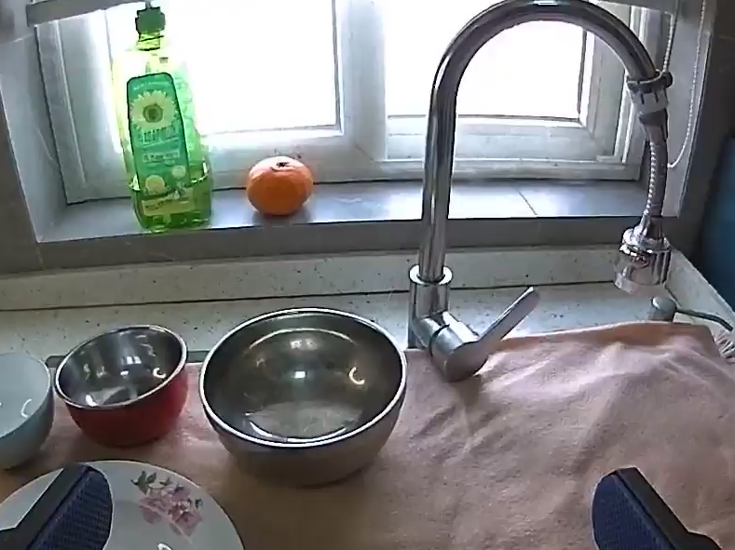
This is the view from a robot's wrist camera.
Let's figure out how wide the orange at 281,183 is. Answer in cm. Digits only. 7.5
Give an estimate of the distance between the tap at 457,352 and the orange at 281,183. Answer in cm. Digits only. 27.9
distance from the steel bowl at 302,389 to the green soap bottle at 168,167? Answer in cm. Digits only. 29.8
If I'm looking through this camera, how far away is the steel bowl at 302,389? Answer in cm. Digits only. 43.1
